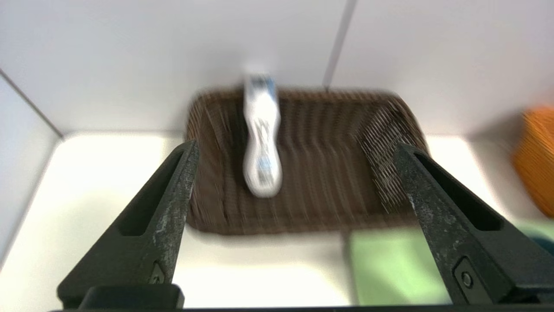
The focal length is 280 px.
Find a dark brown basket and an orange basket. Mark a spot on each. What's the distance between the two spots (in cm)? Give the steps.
Dark brown basket: pixel (343, 128), depth ~ 44.1 cm
Orange basket: pixel (533, 155), depth ~ 43.0 cm
Offset in the image plane ~ 29.8 cm
Depth offset = 44.1 - 43.0 = 1.1 cm
Total distance = sqrt(offset in the image plane**2 + depth offset**2) = sqrt(29.8**2 + 1.1**2) = 29.8 cm
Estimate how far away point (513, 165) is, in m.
0.482
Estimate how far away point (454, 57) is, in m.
0.367
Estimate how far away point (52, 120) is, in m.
0.423
